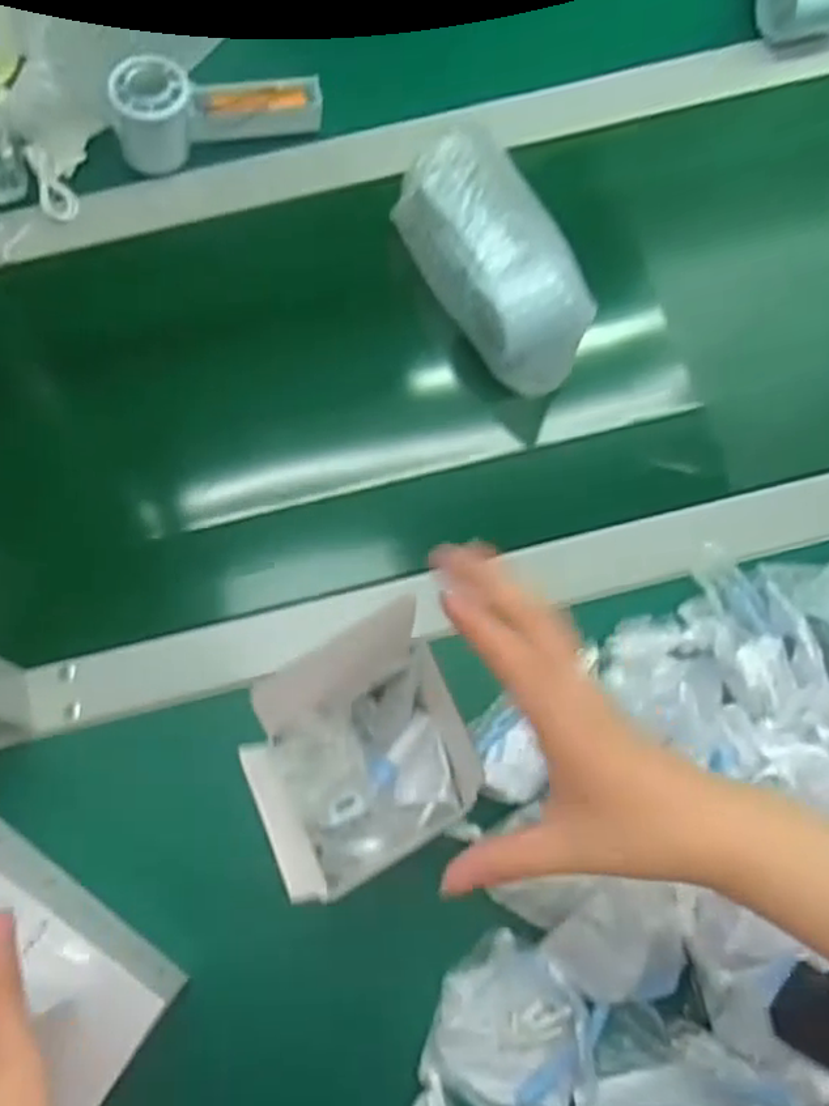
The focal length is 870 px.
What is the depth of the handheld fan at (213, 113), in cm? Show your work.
Edges: (111, 124), (320, 82)
Physical size ≈ 15.6 cm
Size in the image = sqrt((320 - 111)^2 + (124 - 82)^2) = 213 px
Depth = focal length * physical size / size in the image = 870 * 15.6 / 213 = 63.7 cm
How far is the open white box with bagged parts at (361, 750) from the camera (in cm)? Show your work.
Edges: (311, 651), (398, 862)
Physical size ≈ 9.6 cm
Size in the image = sqrt((398 - 311)^2 + (862 - 651)^2) = 228 px
Depth = focal length * physical size / size in the image = 870 * 9.6 / 228 = 36.6 cm
